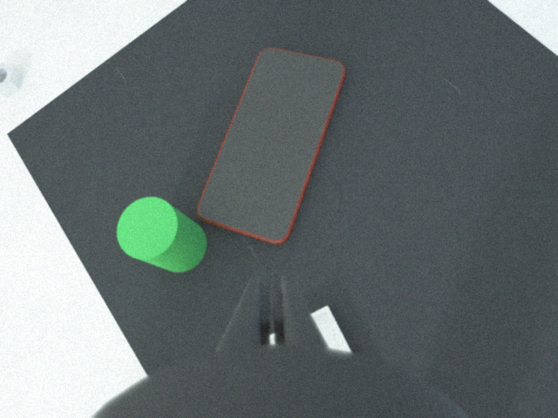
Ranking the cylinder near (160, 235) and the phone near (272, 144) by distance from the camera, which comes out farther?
the phone
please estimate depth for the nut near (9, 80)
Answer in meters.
around 0.408 m
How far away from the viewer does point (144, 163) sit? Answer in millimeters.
around 375 mm
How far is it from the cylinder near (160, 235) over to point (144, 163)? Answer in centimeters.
around 10.9 cm
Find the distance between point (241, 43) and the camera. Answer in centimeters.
around 39.2 cm
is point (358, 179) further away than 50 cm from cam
no
